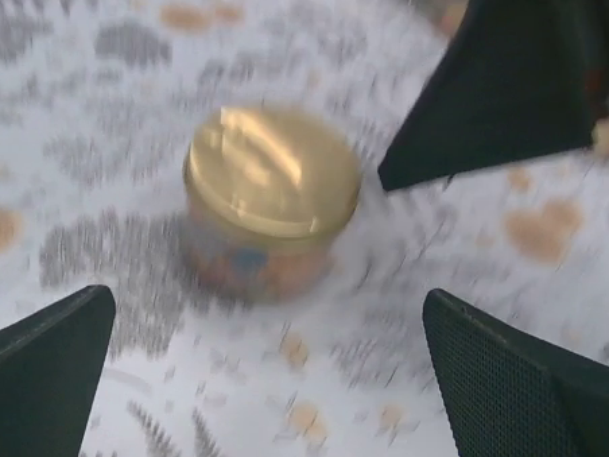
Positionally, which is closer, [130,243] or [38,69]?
[130,243]

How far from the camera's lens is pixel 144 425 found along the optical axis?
0.22m

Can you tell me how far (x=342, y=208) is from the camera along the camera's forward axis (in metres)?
0.24

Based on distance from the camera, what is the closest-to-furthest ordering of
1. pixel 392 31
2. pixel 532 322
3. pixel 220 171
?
pixel 220 171 < pixel 532 322 < pixel 392 31

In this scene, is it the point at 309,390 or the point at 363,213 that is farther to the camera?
the point at 363,213

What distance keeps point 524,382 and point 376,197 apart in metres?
0.26

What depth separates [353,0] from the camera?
0.52 metres

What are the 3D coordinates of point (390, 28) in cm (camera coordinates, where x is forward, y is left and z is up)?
(50.3, -8.0, 18.7)

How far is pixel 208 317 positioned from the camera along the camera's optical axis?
259 millimetres

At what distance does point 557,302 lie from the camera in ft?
1.08

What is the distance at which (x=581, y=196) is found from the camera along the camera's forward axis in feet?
1.34

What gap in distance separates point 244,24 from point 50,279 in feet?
0.94

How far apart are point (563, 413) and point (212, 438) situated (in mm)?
173

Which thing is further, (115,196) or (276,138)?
(115,196)

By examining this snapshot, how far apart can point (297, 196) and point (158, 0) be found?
0.959 feet

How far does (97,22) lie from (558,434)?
41.6 cm

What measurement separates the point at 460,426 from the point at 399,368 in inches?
5.91

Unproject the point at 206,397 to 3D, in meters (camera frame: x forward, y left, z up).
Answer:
(0.233, 0.044, -0.076)

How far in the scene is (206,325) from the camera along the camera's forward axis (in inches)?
10.08

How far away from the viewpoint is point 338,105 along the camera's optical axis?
1.321 feet

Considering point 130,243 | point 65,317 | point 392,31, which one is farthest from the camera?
point 392,31

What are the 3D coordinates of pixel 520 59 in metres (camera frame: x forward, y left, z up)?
(0.190, -0.075, 0.059)

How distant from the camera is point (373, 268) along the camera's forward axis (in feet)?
1.01
